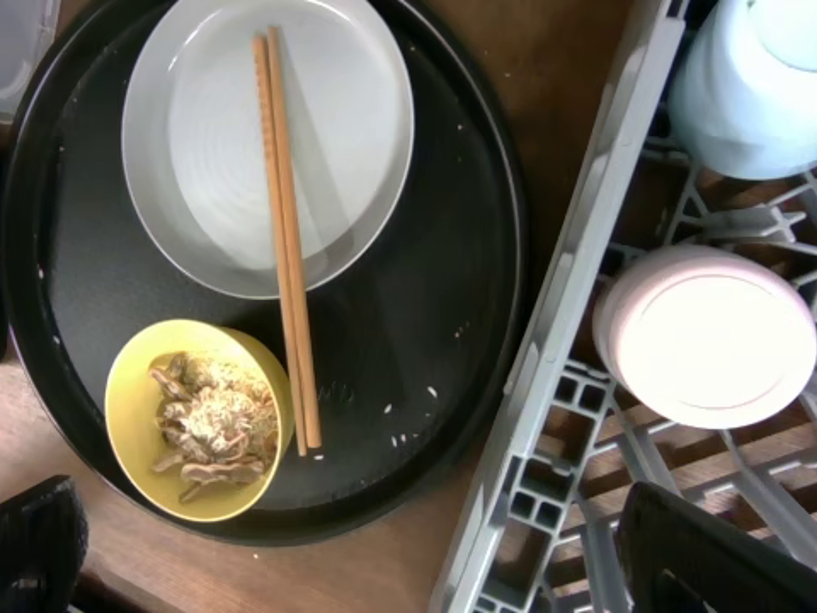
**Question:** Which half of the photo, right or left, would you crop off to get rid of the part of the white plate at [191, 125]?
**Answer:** Left

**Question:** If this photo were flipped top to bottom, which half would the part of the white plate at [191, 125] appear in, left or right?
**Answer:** Left

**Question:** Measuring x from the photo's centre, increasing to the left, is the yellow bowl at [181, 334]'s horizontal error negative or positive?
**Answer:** Positive

